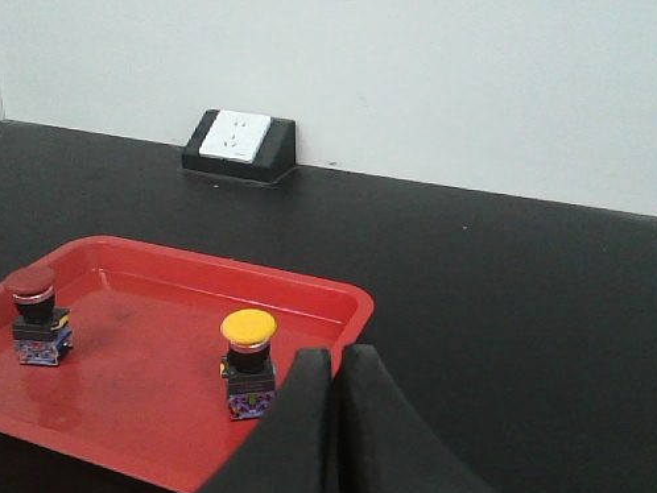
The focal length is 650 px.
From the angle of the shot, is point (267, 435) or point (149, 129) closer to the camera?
point (267, 435)

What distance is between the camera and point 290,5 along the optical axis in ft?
2.915

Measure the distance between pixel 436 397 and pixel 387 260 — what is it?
226mm

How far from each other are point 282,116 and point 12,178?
38.8 centimetres

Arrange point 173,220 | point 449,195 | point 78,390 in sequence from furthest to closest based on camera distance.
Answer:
1. point 449,195
2. point 173,220
3. point 78,390

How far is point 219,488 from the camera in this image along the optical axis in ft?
0.245

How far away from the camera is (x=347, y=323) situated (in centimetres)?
55.0

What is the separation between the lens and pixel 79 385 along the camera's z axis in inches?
20.46

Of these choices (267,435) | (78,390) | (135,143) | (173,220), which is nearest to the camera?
(267,435)

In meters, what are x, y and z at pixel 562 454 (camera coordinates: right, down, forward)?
(0.165, 0.147, 0.467)

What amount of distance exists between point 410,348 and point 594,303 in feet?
0.677

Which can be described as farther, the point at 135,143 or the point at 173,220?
the point at 135,143

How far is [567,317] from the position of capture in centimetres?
62.4

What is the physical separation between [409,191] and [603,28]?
1.005ft

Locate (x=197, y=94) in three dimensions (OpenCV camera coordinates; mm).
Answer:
(-202, -235, 1008)

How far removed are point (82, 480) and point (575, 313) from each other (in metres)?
0.452

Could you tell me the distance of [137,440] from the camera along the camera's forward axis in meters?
0.469

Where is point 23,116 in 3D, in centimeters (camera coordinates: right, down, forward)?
(-53.8, -23.0, 116.2)

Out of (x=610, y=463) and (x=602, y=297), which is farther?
(x=602, y=297)

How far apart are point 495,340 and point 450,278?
11.1 centimetres

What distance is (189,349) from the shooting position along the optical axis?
1.852 ft

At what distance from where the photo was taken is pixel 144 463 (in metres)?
0.412

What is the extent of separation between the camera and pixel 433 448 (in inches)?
3.31
